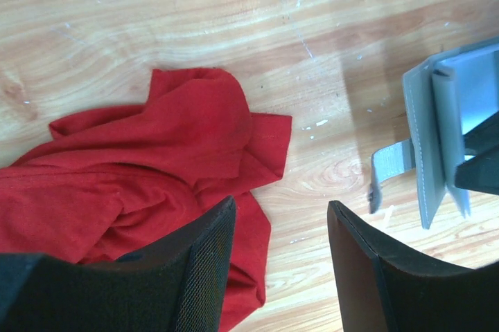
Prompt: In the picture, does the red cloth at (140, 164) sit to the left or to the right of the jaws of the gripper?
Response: left

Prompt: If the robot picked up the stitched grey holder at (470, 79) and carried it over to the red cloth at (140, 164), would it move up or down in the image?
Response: down

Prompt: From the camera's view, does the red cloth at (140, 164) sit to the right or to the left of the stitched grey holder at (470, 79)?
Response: left

